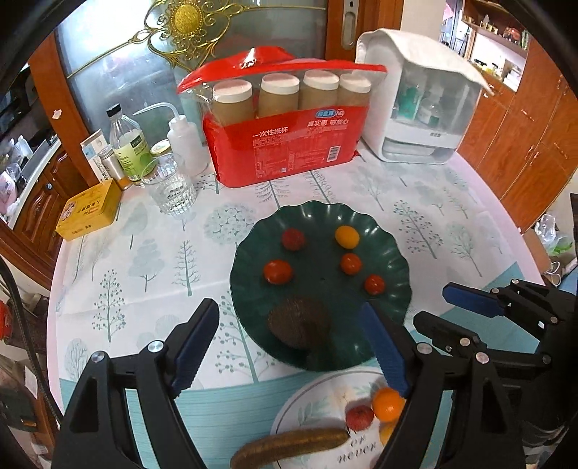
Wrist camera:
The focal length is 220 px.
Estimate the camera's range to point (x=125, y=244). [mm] 331
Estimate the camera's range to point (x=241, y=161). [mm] 333
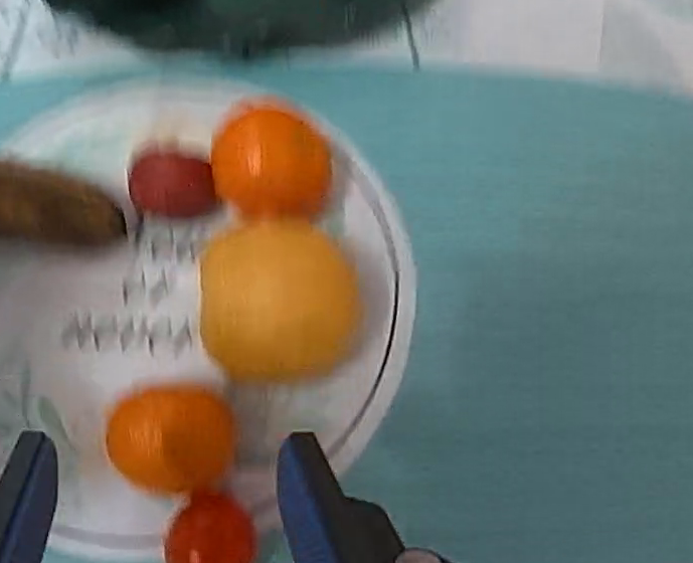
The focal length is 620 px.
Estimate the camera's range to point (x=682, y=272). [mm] 239
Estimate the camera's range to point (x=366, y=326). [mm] 220
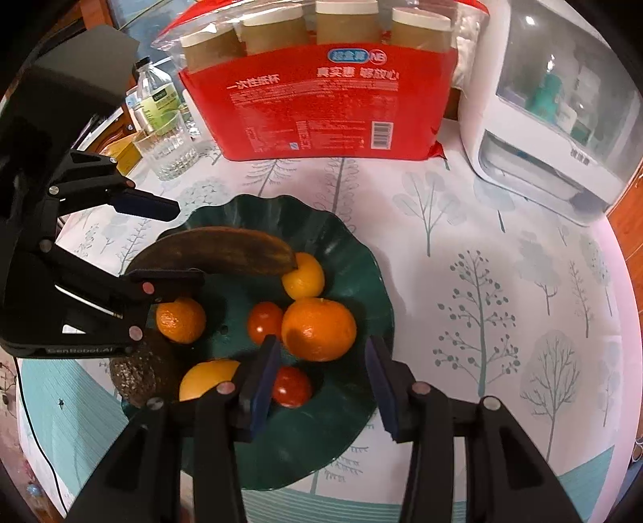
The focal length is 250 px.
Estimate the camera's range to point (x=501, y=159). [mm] 209
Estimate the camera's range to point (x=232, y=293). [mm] 193
